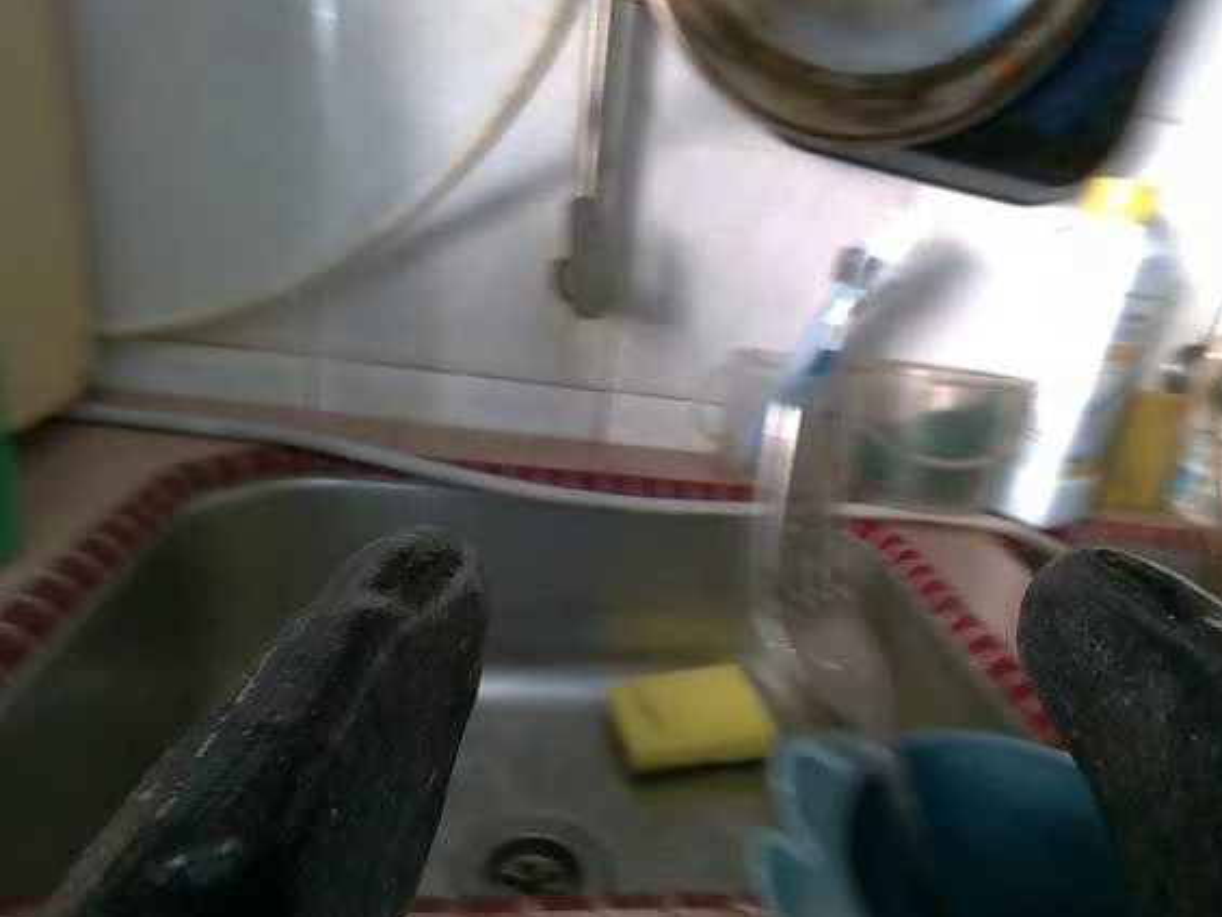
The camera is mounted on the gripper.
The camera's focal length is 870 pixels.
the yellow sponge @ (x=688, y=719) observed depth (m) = 0.541
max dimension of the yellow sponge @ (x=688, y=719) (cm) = 9.6
